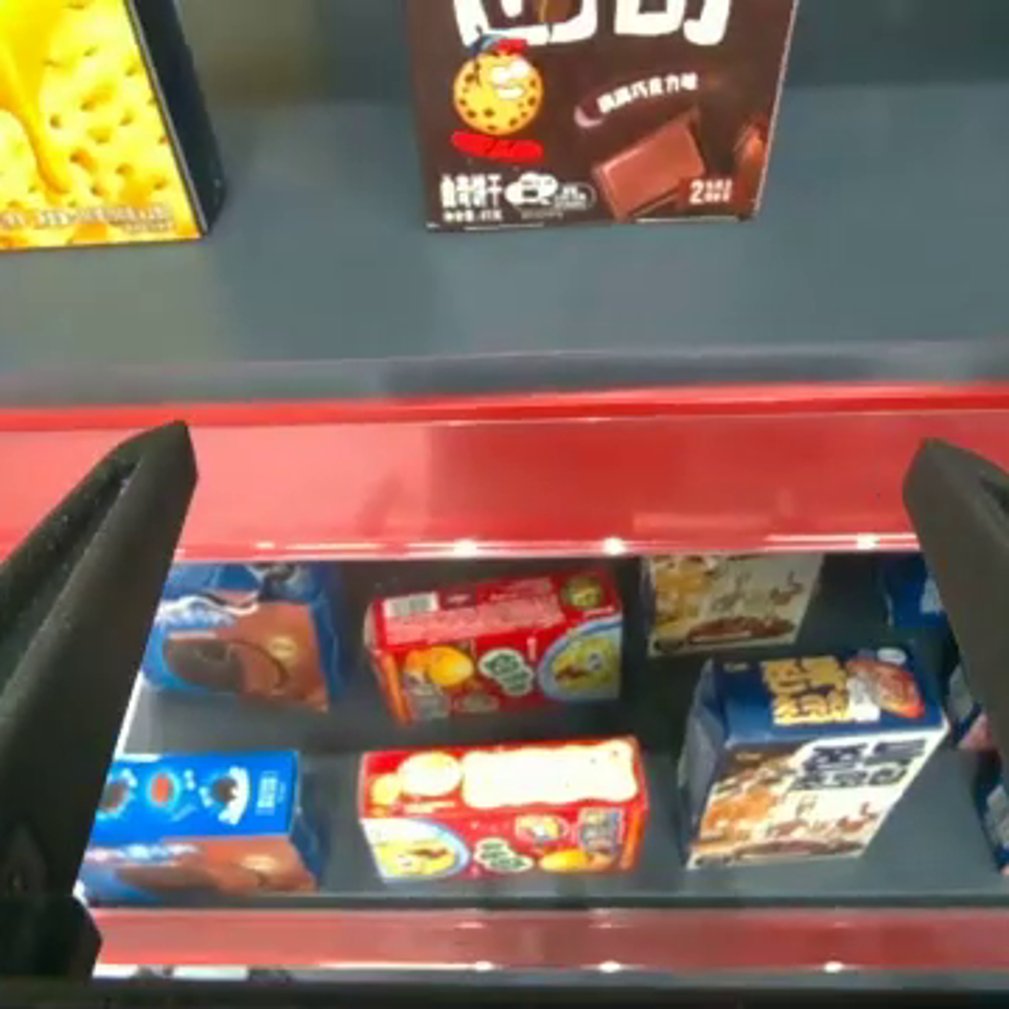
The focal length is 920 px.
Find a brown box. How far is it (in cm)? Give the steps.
Pixel: (592, 99)
Opposite edges: (416, 114), (774, 114)
Span in the image = 774 − 416 = 358 px
Actual span ≈ 9.1 cm
Distance from the camera = focal length × actual span / span in the image = 920 × 9.1 / 358 = 23.4 cm
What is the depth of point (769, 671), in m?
0.462
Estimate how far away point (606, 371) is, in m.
0.219
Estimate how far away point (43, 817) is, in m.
0.084
